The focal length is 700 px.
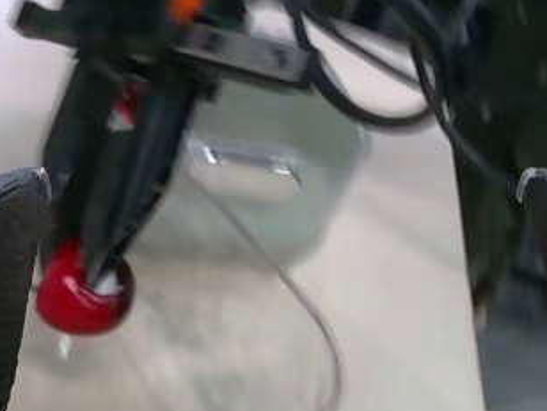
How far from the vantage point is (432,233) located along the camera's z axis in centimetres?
47.7

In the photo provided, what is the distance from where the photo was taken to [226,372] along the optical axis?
0.316 meters

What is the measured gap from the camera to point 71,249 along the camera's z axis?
0.691 ft

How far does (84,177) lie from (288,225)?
15.5cm

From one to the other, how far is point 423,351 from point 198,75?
22.4 centimetres

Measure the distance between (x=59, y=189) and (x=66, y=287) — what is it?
0.029 meters

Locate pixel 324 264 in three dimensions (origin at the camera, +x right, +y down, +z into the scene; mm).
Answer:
(28, 32, 401)

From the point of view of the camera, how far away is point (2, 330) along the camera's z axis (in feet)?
0.267

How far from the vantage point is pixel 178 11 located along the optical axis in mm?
198

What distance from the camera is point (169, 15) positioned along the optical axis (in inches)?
7.73

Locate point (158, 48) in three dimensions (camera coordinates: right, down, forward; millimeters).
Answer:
(-33, -45, 198)

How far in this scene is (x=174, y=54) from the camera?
0.200 meters

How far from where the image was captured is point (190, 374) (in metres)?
0.308

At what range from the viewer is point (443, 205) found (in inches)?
20.28

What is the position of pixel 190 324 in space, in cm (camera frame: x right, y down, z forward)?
(-3.9, 5.5, 33.0)
